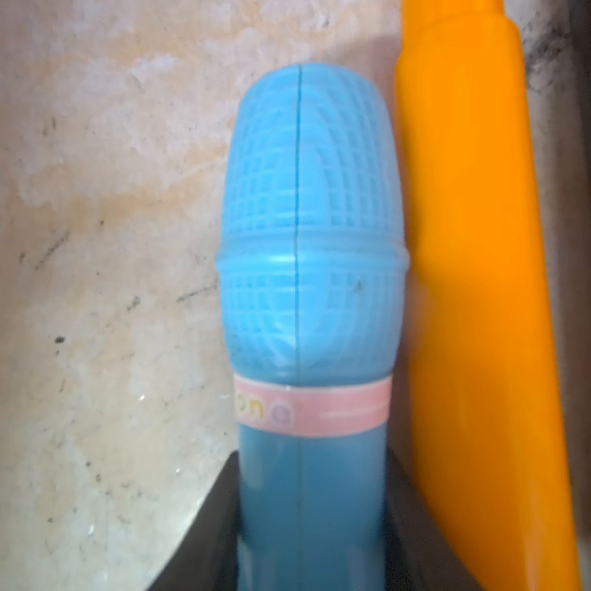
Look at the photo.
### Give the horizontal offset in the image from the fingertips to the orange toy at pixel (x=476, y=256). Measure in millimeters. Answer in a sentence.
I need to move sideways to line up with the orange toy at pixel (x=476, y=256), and the move is 38 mm to the right.

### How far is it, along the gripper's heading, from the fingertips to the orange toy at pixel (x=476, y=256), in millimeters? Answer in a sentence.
The orange toy at pixel (x=476, y=256) lies ahead of the gripper tips, along the gripper axis, by 9 mm.

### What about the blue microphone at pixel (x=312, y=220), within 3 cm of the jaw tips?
no

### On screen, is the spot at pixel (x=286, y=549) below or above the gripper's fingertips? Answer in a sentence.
The spot at pixel (x=286, y=549) appears below the gripper's fingertips in the picture.

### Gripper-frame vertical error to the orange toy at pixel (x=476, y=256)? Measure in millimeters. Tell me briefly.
The gripper should go 61 mm up.

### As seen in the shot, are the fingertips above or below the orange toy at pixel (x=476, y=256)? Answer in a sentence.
The fingertips appear below the orange toy at pixel (x=476, y=256) in the shot.

